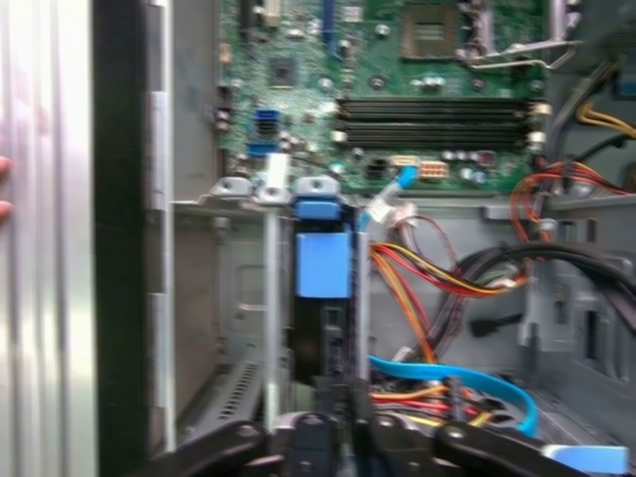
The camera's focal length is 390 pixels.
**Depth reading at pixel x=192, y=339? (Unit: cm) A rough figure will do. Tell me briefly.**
Looks like 24 cm.

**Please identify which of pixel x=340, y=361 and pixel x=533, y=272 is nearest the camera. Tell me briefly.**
Should be pixel x=340, y=361.

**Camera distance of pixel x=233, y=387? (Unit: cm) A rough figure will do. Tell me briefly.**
Roughly 26 cm from the viewpoint.

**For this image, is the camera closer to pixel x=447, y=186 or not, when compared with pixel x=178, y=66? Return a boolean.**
false

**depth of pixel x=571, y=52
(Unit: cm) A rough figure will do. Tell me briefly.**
Approximately 27 cm.

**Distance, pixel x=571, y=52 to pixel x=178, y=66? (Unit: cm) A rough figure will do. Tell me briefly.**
Roughly 27 cm.

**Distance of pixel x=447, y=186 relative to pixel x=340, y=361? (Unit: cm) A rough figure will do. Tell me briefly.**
Approximately 18 cm.

